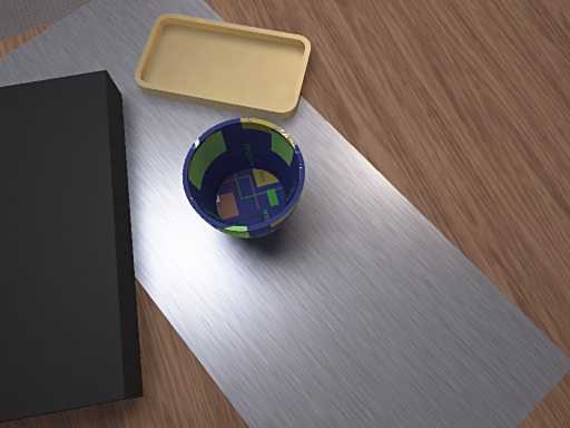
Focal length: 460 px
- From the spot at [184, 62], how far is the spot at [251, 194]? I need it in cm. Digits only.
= 14.3
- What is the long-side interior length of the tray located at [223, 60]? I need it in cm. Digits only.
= 13.5
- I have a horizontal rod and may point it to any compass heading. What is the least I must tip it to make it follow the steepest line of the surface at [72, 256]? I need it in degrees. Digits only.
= 0
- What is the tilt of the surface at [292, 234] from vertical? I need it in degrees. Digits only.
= 90
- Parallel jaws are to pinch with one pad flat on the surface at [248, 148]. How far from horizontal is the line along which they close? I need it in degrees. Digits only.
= 13
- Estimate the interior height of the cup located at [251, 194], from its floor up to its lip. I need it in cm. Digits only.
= 5.5
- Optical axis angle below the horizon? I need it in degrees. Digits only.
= 71
